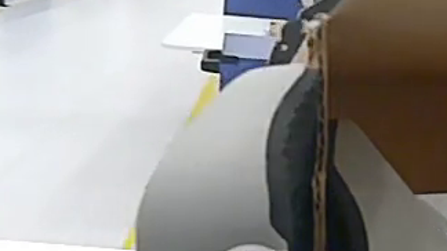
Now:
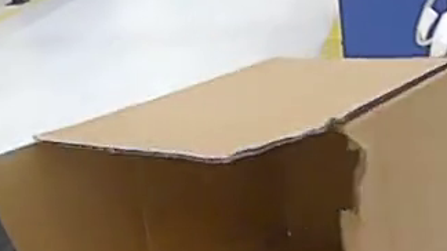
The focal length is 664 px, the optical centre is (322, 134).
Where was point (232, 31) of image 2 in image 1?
[74, 119]
